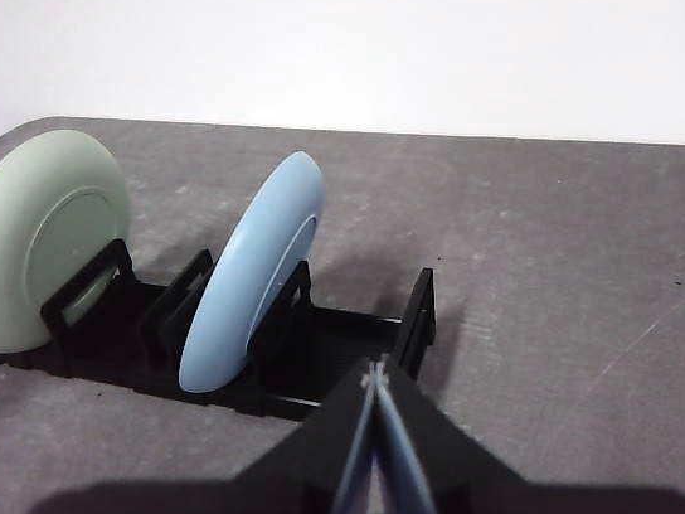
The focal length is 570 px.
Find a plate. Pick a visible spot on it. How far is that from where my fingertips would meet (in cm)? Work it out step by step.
Where the fingertips would meet: at (375, 372), depth ≈ 13.4 cm
Plate: at (272, 238), depth ≈ 35.5 cm
Forward = object depth - fingertip depth = 35.5 - 13.4 = 22.1 cm
Right of the fingertips ≈ -6.5 cm
Down from the fingertips ≈ -4.1 cm
Total distance = √(forward² + right² + down²) = √(22.1² + (-6.5)² + (-4.1)²) = 23.4 cm
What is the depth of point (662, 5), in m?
0.66
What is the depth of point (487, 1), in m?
0.71
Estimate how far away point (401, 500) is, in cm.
9.7
